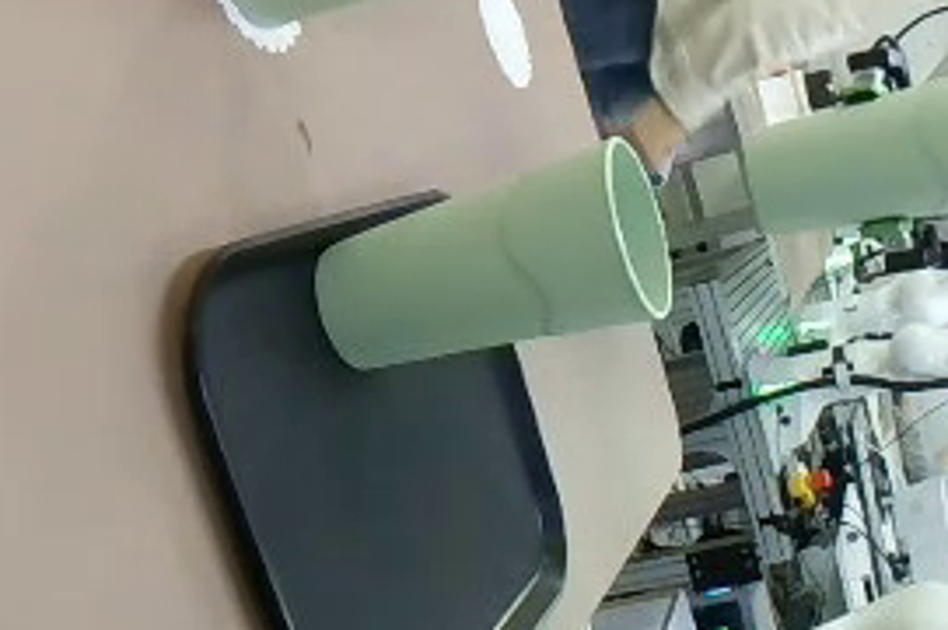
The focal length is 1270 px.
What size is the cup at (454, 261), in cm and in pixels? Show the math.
Actual size ≈ 17.1 cm
Endpoints: (318, 285), (662, 225)
Size in pixels = √((662 - 318)² + (285 - 225)²) = 349 px
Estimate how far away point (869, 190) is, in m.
0.739
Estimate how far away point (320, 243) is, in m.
0.599
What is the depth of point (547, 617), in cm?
80.2
